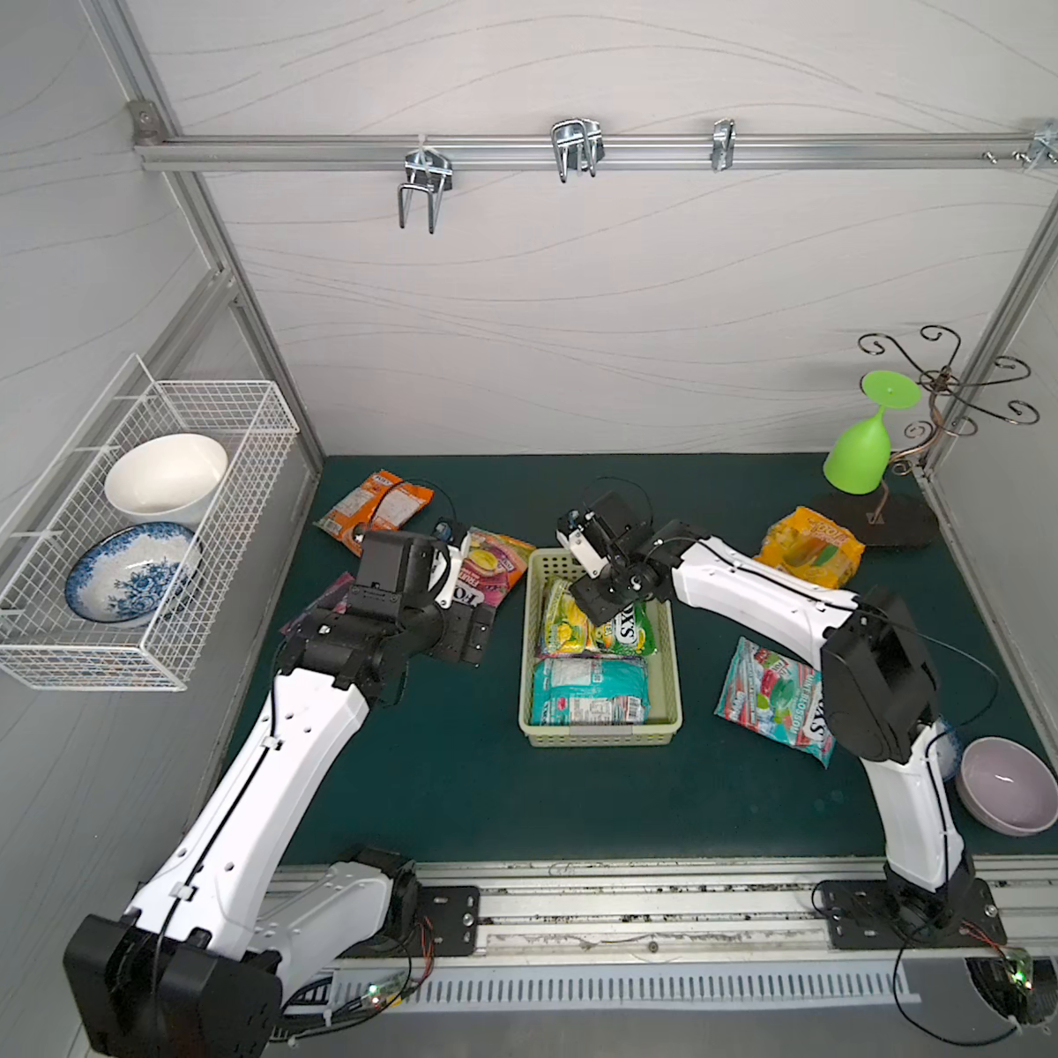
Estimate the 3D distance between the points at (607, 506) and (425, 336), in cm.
52.5
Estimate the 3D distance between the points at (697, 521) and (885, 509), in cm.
57.8
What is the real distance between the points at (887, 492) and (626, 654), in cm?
51.9
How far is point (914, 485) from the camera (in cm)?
121.9
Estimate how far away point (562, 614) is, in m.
0.970
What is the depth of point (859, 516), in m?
1.131
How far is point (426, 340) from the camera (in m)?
1.075
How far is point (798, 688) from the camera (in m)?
0.587
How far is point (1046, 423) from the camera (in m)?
0.833
